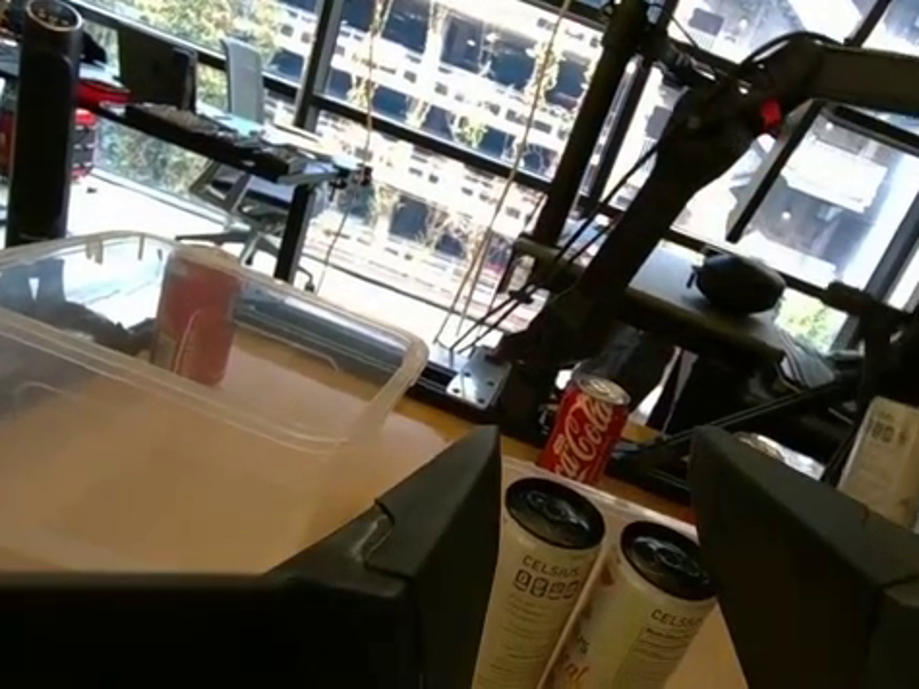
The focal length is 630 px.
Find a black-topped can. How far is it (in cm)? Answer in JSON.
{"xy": [649, 604], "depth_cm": 30.0}
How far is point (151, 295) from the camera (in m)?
0.521
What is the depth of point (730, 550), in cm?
8.7
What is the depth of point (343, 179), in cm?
224.5
